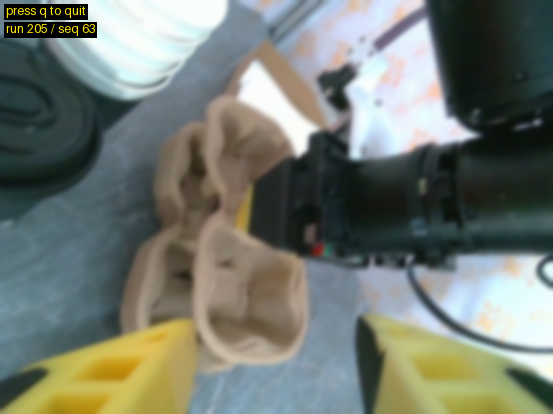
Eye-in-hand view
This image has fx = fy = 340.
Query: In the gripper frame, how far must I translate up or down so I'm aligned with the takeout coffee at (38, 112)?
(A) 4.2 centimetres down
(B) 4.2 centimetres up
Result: (B) 4.2 centimetres up
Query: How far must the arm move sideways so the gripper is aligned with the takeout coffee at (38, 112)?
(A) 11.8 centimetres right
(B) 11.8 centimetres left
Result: (B) 11.8 centimetres left
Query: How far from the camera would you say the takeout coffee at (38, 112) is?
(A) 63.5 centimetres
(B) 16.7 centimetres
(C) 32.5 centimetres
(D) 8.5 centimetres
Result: (B) 16.7 centimetres
